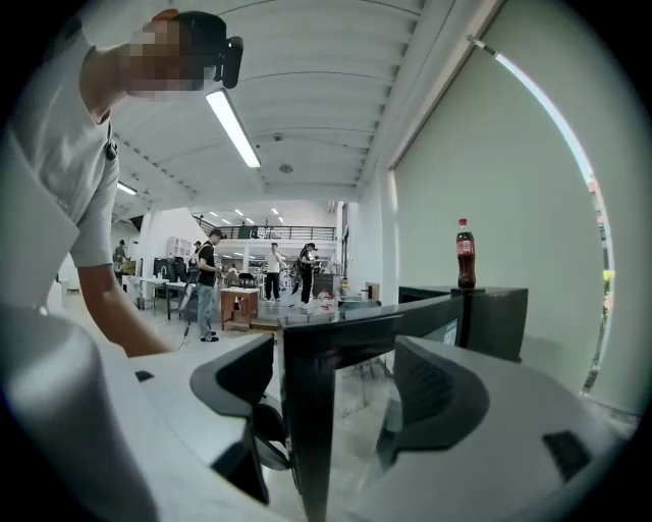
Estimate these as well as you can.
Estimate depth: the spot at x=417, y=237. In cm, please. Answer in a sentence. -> The distance between the lens and the spot at x=417, y=237 is 142.7 centimetres.
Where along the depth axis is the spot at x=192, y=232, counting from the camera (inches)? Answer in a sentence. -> The distance between the lens and the spot at x=192, y=232 is 178.3 inches.
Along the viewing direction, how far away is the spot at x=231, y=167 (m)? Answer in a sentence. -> Seen from the camera, the spot at x=231, y=167 lies at a depth of 2.198 metres.
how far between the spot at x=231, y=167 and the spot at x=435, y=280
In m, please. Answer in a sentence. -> The segment joining the spot at x=231, y=167 and the spot at x=435, y=280 has a length of 3.375 metres.
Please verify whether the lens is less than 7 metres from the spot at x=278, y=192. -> yes
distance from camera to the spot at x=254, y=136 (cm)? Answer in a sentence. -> The depth of the spot at x=254, y=136 is 159.8 centimetres.
